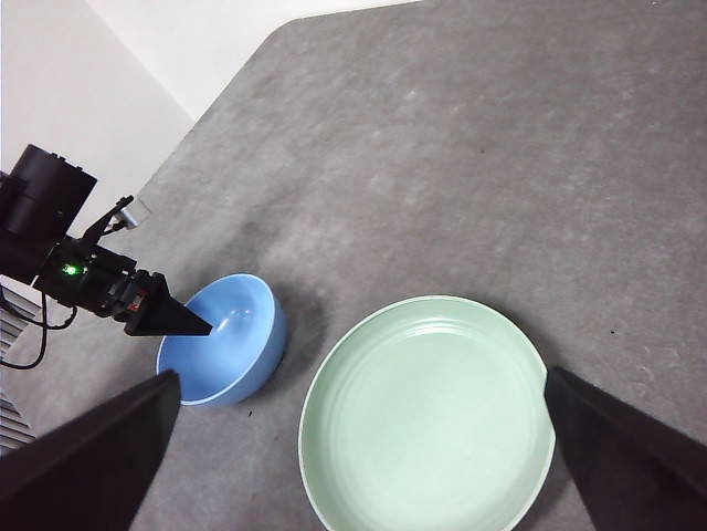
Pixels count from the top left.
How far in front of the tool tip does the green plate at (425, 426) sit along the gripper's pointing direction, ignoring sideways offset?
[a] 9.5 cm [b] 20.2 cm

[b]

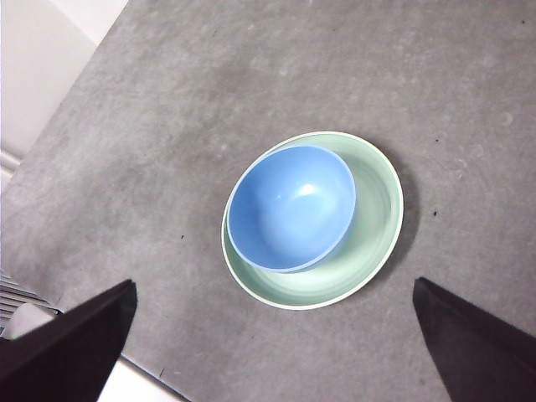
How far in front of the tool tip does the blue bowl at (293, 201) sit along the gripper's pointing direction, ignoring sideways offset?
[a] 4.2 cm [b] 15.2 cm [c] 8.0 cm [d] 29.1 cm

[d]

